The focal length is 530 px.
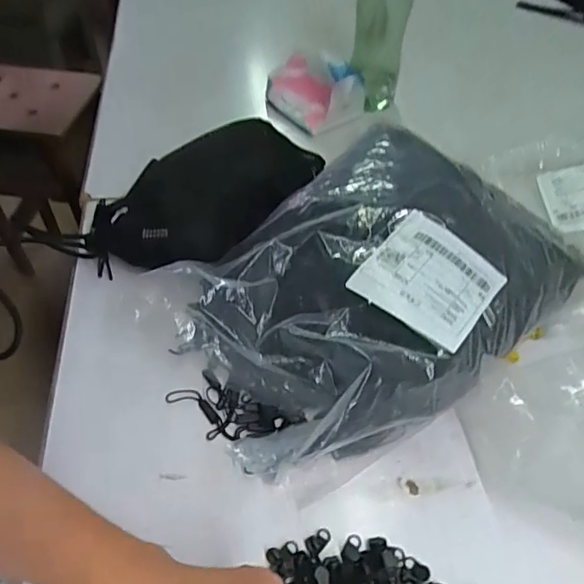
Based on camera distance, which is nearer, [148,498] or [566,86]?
[148,498]

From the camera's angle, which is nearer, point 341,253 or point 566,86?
point 341,253

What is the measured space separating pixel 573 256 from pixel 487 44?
100.7 centimetres

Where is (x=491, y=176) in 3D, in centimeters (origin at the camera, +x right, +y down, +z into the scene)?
(23.9, -13.9, 65.3)

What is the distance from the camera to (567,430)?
17.25 inches

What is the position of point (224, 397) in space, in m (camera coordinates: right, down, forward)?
(-0.061, 0.095, 0.469)

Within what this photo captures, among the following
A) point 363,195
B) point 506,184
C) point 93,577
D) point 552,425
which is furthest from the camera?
point 506,184

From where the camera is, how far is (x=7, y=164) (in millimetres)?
1177

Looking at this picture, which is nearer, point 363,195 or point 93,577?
point 93,577

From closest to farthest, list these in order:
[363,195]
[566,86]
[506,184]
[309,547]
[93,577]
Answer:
[93,577] < [309,547] < [363,195] < [506,184] < [566,86]

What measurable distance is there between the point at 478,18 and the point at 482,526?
1.204 metres

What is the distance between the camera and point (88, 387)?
18.70 inches

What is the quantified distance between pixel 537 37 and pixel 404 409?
0.997 meters

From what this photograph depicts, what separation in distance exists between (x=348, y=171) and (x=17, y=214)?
111.4 cm

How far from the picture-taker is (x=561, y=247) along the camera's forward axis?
52.7 centimetres

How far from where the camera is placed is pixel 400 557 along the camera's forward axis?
394mm

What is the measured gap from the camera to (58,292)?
1.456 m

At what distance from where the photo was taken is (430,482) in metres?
0.434

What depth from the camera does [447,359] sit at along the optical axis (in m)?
0.398

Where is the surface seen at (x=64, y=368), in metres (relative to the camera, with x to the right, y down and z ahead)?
(-0.214, 0.072, 0.481)

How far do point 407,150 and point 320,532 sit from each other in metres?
0.372

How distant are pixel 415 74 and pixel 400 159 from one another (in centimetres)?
97.1

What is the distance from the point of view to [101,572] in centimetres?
28.5
